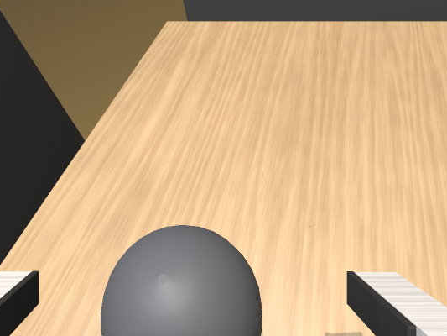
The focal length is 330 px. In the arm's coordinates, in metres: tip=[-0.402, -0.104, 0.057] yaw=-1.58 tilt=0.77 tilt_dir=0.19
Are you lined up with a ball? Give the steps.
Ball: at (182, 287)
Where the gripper would land if lowered straight down: (197, 294)
Gap right in the image: about -0.005 m
Gap up in the image: about 0.002 m
Image right, in the arm's axes = (cos(yaw), sin(yaw)) = (cos(-1.58), sin(-1.58)) = (-0.009, -1.000)
Image up, in the arm's axes = (-sin(yaw), cos(yaw)) = (1.000, -0.009)
Move = gap right * image right + gap up * image up = -0.005 * (-0.009, -1.000) + 0.002 * (1.000, -0.009) = (0.002, 0.005) m
Target = tip + move = (-0.402, -0.104) + (0.002, 0.005) = (-0.400, -0.099) m
Distance to move = sqrt(0.002^2 + 0.005^2) = 0.005 m
Lined up (within 0.02 m)? 0.005 < 0.02, so yes
